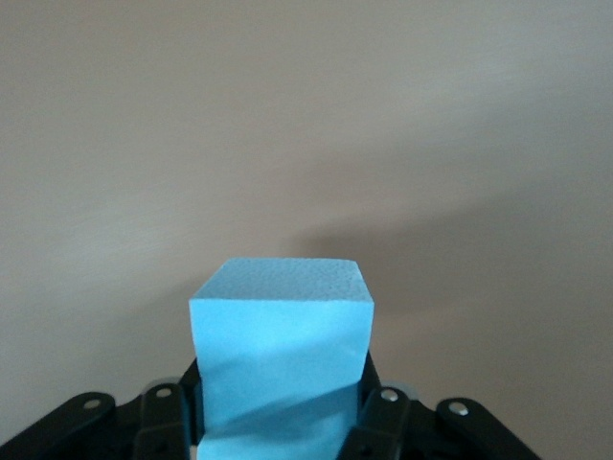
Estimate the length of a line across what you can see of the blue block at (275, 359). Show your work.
Real size ≈ 5.4 cm
Endpoints: (196, 359), (364, 359)
Size in pixels = 364 − 196 = 168 px
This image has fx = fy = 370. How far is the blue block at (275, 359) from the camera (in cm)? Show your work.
Depth = focal length × real size / size in pixels = 370 × 5.4 / 168 = 11.9 cm
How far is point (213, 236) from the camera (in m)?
0.23
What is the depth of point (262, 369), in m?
0.12
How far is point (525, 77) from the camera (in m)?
0.23
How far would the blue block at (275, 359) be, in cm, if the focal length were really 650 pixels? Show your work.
Depth = focal length × real size / size in pixels = 650 × 5.4 / 168 = 20.9 cm
